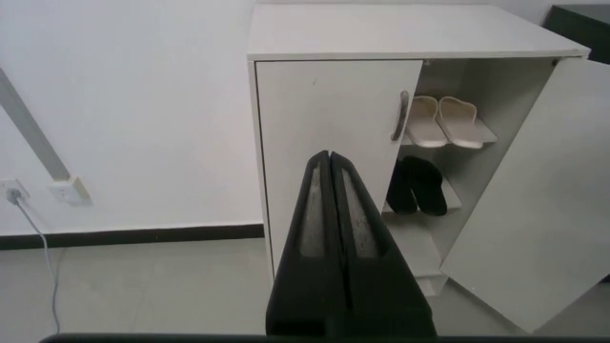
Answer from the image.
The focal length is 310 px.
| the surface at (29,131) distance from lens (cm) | 81 |
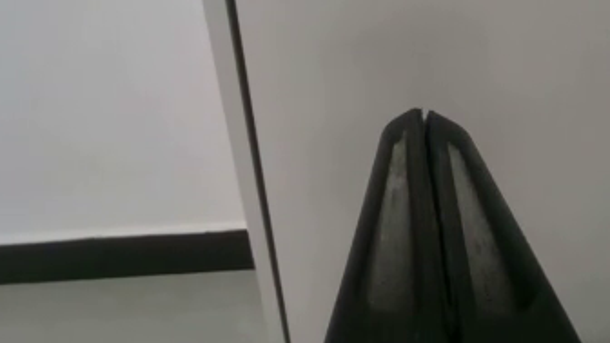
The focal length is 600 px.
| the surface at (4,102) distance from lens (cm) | 64 |
